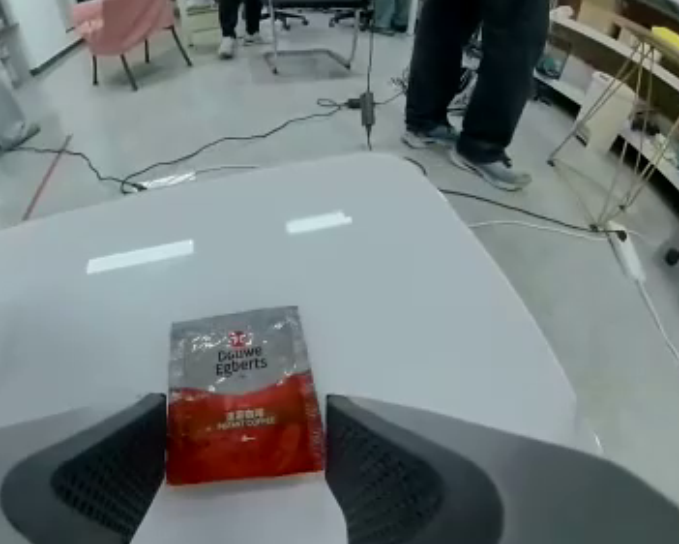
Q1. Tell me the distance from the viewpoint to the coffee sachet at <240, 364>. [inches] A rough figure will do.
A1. Approx. 5 in

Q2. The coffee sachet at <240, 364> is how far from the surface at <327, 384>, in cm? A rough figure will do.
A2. Approx. 4 cm

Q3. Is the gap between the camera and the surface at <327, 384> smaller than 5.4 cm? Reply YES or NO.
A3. NO

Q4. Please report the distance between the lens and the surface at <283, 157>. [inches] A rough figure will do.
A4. Approx. 37 in

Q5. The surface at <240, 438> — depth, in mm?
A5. Approx. 97 mm

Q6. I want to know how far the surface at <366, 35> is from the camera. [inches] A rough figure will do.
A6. Approx. 91 in

